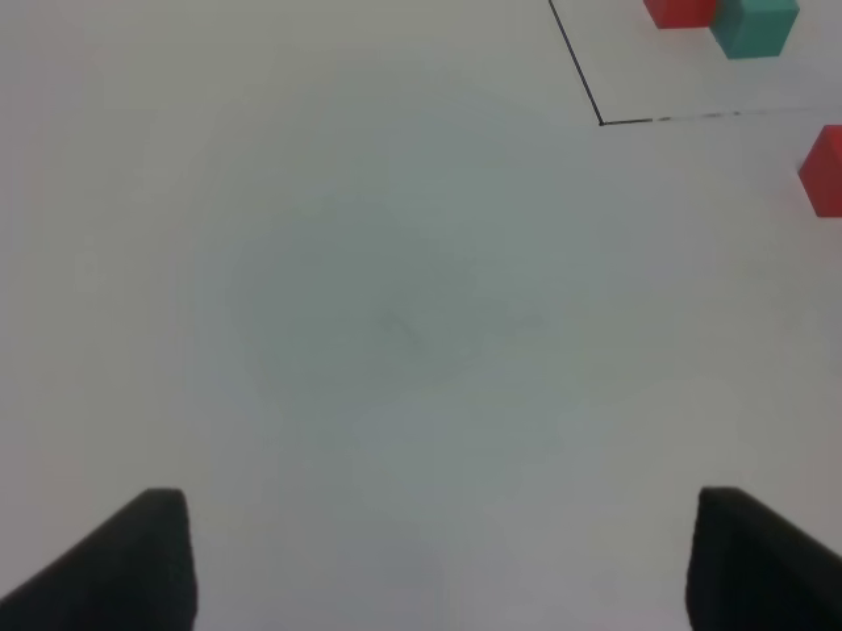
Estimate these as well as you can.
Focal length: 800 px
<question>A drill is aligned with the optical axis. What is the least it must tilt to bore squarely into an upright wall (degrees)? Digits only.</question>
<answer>52</answer>
